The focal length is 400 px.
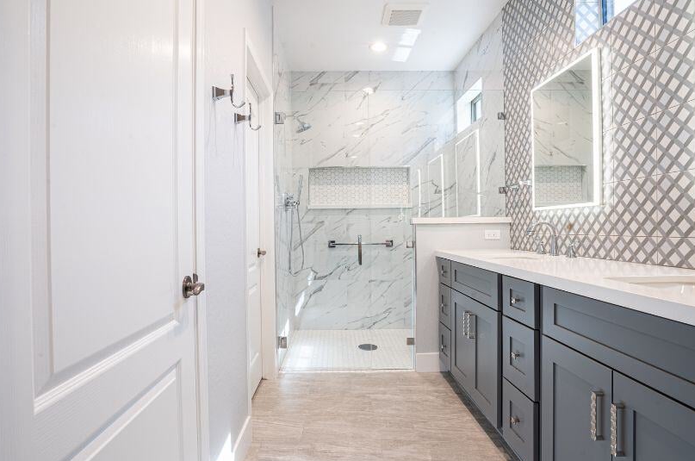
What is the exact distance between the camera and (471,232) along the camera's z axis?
9.84 feet

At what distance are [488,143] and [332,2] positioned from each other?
5.23ft

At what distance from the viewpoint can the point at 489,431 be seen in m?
2.03

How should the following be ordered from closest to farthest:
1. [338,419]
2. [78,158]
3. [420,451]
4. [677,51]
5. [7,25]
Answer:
1. [7,25]
2. [78,158]
3. [677,51]
4. [420,451]
5. [338,419]

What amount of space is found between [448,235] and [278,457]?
1875 millimetres

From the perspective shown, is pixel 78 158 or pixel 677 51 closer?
pixel 78 158

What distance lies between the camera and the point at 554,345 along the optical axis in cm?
134

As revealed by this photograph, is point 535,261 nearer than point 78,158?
No

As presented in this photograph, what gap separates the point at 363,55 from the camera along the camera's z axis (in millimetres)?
3608

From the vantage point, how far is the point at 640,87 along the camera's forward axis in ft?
5.54

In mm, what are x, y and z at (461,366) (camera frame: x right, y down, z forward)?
(688, 823, 2390)

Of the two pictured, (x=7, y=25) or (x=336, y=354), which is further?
(x=336, y=354)

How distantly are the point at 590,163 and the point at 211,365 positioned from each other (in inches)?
78.9

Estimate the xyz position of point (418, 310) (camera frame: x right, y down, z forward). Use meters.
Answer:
(0.53, 0.60, 2.98)

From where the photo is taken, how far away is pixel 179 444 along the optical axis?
1.08m

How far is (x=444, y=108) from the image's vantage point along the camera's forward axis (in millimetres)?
3632

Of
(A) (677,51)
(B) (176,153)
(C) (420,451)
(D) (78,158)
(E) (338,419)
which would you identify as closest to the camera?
(D) (78,158)

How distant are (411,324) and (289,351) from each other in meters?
1.02

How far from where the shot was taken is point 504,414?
1772mm

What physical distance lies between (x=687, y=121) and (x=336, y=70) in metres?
2.99

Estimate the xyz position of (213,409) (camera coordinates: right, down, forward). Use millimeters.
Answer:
(-482, 645, 1439)

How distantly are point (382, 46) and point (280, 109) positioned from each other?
1.09 meters

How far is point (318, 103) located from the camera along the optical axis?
365 centimetres
